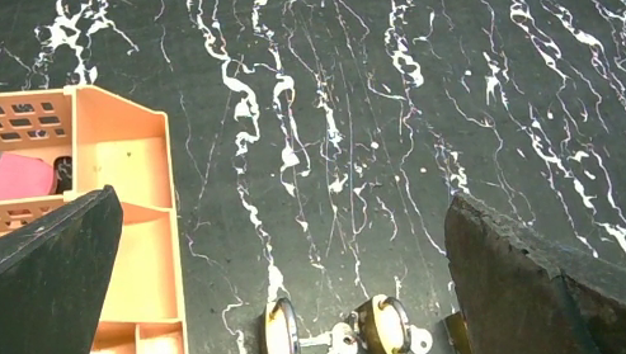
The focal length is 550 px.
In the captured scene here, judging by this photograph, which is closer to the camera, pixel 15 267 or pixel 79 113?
pixel 15 267

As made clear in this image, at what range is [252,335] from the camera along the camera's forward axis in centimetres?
42.1

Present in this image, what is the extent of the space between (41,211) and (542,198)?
420 mm

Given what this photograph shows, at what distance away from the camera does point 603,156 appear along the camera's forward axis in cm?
54.5

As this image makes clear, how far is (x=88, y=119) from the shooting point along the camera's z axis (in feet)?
1.332

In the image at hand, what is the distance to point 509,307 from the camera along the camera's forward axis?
0.111 m

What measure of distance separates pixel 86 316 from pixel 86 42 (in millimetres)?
429

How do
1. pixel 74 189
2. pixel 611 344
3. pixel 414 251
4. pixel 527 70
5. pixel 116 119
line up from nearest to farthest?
pixel 611 344 → pixel 74 189 → pixel 116 119 → pixel 414 251 → pixel 527 70

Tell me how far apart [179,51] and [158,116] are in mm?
103

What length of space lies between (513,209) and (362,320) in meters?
0.180

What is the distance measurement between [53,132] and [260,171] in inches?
6.70

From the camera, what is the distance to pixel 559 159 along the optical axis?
1.753 feet

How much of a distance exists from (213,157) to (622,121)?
41.3 centimetres

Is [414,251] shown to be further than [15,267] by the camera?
Yes

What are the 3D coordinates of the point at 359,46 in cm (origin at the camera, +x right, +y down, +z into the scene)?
(4.7, -13.1, 54.6)

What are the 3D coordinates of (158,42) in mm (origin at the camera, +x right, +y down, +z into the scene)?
(-147, -128, 507)

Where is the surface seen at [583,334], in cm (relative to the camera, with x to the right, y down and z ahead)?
(4.0, 2.3, 8.4)

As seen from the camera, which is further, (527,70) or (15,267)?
(527,70)

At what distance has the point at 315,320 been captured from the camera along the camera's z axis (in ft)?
1.421

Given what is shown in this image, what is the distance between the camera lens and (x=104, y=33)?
499 mm

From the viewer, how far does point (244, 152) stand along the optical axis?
0.478 meters

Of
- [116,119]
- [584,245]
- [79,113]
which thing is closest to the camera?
[79,113]

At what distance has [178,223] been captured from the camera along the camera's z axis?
17.45 inches
